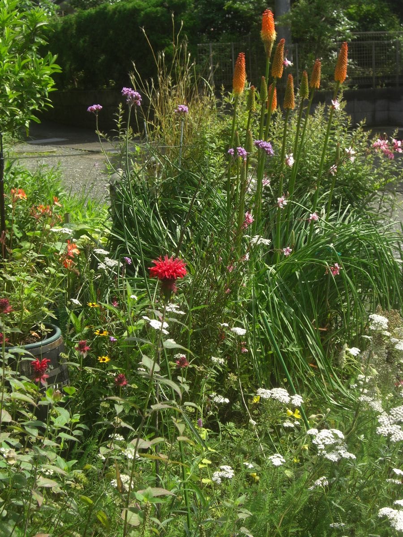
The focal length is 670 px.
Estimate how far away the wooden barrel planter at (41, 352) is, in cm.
263.1
